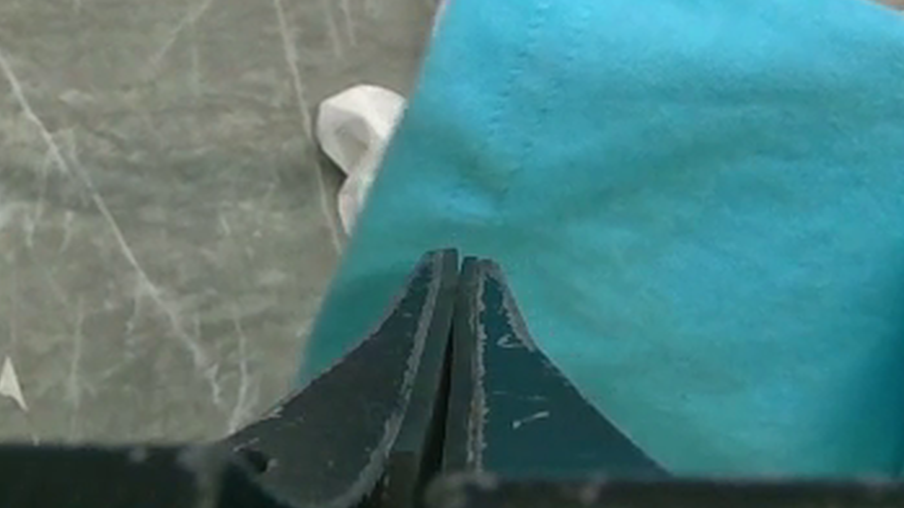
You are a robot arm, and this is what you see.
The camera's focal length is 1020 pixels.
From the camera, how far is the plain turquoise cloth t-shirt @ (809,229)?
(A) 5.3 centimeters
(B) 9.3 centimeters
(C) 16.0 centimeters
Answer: C
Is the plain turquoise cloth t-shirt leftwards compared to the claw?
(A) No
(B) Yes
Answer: A
